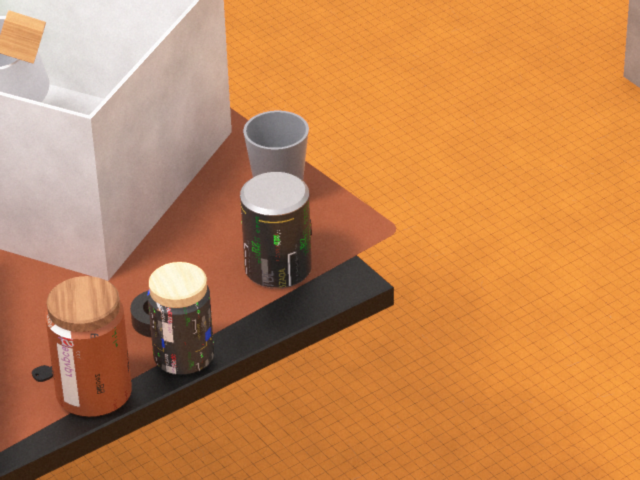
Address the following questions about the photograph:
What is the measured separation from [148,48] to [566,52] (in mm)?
1357

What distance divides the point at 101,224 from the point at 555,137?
4.586 feet

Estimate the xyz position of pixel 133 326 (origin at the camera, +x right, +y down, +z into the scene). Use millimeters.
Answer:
(-200, 93, 2426)

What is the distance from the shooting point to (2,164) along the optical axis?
96.55 inches

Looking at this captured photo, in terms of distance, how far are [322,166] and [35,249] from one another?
1.179 m

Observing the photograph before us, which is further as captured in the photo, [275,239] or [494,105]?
[494,105]

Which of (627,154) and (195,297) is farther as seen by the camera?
(627,154)

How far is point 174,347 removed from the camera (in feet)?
7.670

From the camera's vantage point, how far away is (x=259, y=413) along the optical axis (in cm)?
319.7

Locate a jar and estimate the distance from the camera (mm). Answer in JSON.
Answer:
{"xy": [88, 346], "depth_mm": 2255}

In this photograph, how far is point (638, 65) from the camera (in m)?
3.759

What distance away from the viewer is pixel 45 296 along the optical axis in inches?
97.33

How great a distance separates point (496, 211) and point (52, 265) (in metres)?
1.177

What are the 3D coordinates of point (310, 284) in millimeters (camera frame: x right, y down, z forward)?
(-10, 49, 2478)

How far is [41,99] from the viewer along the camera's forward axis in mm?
2628

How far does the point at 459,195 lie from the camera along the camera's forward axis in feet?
11.721

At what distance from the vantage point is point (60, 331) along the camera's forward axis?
7.396ft

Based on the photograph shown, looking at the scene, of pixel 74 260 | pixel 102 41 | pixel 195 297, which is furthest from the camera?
pixel 102 41

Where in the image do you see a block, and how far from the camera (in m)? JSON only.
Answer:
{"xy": [21, 36], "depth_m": 2.524}
